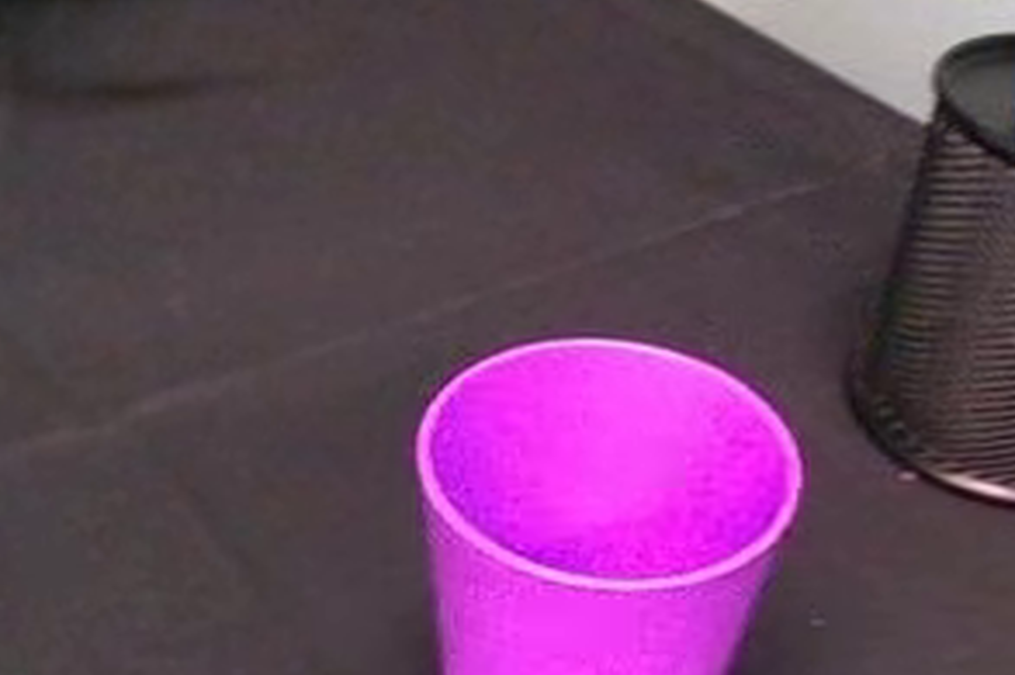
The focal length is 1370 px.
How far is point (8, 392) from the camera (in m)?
0.340
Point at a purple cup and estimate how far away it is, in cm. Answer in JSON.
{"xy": [611, 482], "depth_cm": 27.0}
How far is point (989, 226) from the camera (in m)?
0.327
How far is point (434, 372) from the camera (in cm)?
37.3
